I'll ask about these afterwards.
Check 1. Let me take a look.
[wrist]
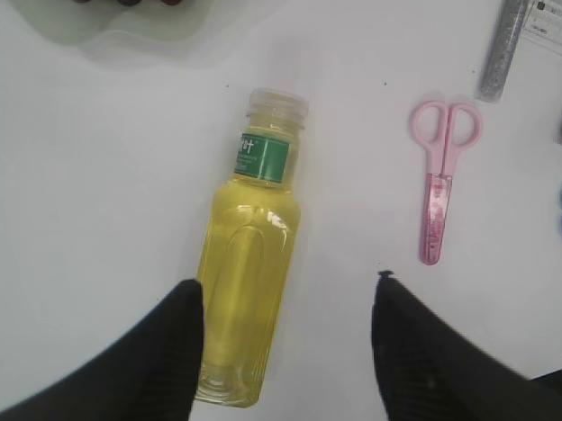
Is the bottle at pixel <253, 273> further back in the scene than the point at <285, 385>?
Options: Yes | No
No
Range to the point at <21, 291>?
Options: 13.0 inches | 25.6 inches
13.0 inches
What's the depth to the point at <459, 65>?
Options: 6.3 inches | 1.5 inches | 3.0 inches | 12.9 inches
12.9 inches
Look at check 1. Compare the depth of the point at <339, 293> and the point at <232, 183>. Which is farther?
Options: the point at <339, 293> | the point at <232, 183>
the point at <339, 293>
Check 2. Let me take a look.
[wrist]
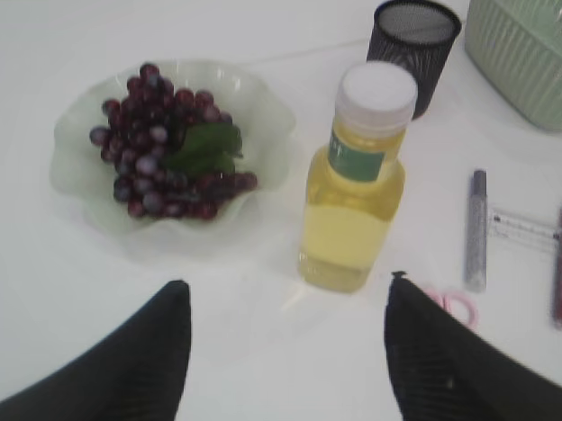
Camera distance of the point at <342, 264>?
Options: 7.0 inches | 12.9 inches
12.9 inches
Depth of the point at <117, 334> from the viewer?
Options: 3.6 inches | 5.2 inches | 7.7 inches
3.6 inches
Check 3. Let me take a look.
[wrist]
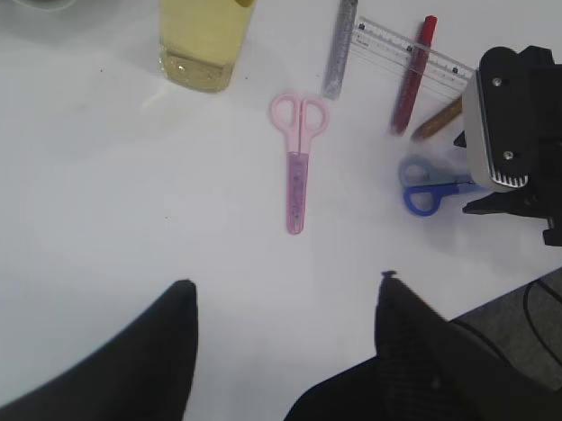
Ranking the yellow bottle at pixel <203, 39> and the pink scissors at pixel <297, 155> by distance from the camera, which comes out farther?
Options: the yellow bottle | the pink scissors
the pink scissors
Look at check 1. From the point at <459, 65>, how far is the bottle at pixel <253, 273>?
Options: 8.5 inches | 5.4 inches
8.5 inches
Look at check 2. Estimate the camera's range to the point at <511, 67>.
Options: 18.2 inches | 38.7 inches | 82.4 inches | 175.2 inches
18.2 inches
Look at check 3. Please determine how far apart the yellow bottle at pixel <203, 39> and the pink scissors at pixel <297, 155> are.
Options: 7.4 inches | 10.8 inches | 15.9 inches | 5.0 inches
5.0 inches
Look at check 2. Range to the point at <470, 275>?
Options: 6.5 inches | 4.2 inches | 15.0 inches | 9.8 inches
15.0 inches
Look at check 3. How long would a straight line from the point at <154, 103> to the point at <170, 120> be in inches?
0.8 inches.
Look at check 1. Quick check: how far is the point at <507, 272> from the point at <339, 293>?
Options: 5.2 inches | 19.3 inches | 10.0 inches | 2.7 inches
5.2 inches
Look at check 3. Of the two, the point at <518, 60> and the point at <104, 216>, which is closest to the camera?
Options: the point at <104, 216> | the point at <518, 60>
the point at <518, 60>
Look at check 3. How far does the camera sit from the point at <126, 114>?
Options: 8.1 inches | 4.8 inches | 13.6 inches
13.6 inches
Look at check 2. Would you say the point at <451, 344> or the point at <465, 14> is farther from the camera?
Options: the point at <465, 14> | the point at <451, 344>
the point at <465, 14>
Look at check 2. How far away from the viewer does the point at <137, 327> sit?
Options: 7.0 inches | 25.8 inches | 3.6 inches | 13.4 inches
3.6 inches
